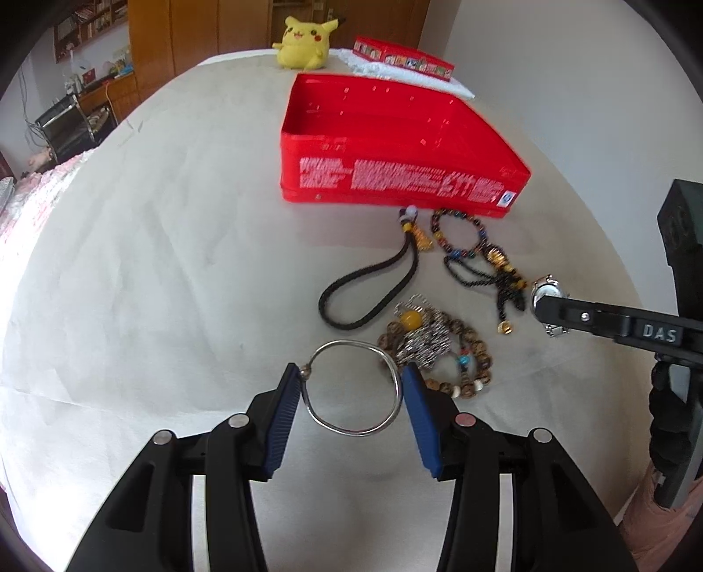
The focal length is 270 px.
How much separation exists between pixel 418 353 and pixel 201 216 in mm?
214

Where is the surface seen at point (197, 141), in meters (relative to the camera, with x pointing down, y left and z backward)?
(-0.211, 0.207, -0.270)

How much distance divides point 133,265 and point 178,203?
77 mm

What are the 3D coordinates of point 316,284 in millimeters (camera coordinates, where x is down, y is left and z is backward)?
(-10, 25, -190)

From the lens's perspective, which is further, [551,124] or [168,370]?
[551,124]

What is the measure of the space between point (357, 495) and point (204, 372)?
119mm

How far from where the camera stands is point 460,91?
0.543 metres

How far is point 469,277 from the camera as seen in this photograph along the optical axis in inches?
8.46

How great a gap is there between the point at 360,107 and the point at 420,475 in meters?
0.450

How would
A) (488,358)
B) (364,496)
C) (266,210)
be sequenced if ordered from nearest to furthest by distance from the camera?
1. (364,496)
2. (488,358)
3. (266,210)

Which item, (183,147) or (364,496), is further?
(183,147)

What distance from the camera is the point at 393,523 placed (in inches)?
4.61

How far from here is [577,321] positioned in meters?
0.126

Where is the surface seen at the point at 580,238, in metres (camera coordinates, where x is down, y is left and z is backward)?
(-0.094, -0.356, -0.300)

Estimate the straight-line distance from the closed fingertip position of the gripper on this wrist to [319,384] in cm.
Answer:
3.6

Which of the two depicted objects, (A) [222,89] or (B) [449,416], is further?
(A) [222,89]

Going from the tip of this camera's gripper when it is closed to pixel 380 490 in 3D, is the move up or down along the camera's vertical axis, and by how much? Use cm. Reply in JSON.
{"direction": "down", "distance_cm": 7.6}

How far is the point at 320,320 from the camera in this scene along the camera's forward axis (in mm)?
177

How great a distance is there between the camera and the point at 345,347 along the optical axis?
17.0 cm

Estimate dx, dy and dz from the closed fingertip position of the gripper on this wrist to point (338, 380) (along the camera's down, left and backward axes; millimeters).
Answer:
(15, 8, -28)

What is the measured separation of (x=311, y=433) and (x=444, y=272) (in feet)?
0.521

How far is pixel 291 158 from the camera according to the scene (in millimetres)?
188

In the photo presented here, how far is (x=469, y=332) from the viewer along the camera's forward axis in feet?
0.595

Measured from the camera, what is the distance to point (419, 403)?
0.090 m

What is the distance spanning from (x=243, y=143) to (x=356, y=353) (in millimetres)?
281

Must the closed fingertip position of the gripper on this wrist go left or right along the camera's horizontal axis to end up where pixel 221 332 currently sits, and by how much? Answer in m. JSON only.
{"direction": "left", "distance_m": 0.085}

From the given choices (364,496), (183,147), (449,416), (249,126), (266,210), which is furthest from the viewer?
(249,126)
